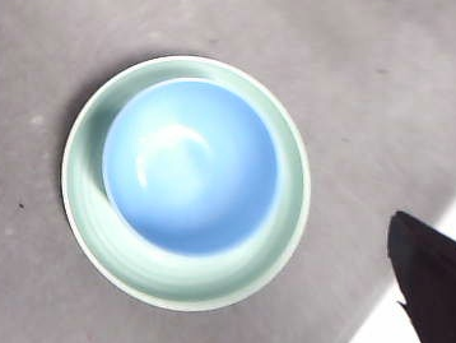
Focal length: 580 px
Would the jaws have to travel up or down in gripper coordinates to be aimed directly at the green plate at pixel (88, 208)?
Down.
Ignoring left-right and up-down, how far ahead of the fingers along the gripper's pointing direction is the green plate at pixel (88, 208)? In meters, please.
0.284 m.
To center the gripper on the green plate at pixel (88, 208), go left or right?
Left.
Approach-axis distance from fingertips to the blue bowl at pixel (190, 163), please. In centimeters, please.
31.9 cm.
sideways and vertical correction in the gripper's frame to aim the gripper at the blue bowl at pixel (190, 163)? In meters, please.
Right: 0.009 m, down: 0.150 m.
